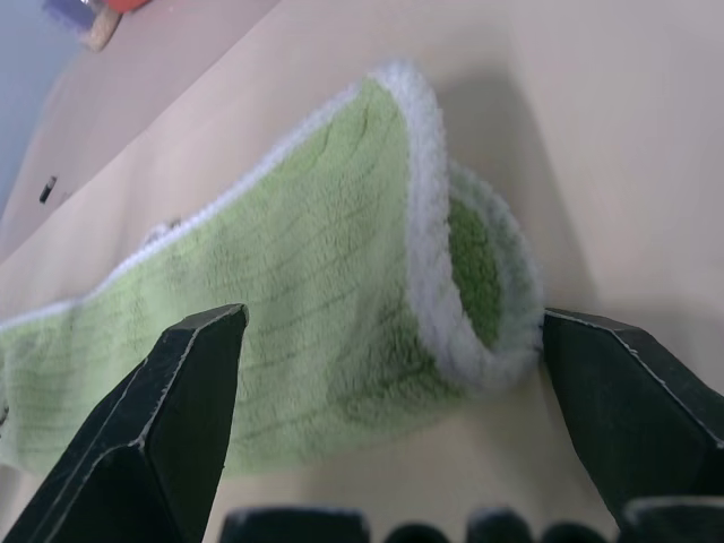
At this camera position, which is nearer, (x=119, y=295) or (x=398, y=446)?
(x=398, y=446)

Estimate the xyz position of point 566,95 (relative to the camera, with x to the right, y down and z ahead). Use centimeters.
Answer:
(5.5, -4.6, 11.6)

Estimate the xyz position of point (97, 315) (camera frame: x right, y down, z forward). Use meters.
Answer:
(-0.133, 0.023, 0.227)

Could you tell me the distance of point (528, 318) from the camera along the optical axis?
0.311 ft

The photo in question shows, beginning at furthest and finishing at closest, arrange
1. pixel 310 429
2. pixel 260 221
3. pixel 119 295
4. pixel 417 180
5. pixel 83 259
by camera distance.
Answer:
pixel 83 259
pixel 119 295
pixel 260 221
pixel 310 429
pixel 417 180

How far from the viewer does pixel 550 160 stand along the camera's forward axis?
0.368 feet

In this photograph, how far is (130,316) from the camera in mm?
199

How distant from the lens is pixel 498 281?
101 mm

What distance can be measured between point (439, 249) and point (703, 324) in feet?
0.17

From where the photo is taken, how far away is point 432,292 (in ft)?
0.25

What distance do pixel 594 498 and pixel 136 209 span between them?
293 millimetres

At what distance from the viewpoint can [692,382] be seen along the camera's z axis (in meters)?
0.06

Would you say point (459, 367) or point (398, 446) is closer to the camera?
point (459, 367)

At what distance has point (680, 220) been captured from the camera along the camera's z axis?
0.09m

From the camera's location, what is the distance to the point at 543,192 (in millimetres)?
110

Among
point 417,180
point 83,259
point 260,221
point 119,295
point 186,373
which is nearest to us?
point 186,373

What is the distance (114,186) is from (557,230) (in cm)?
33.3

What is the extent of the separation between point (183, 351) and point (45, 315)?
26.5 centimetres

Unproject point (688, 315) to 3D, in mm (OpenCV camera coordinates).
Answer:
(65, 9, 87)

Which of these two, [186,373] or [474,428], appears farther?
[474,428]

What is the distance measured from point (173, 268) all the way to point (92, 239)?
18.4 centimetres

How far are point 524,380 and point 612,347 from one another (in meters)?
0.03

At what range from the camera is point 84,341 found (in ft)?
0.74
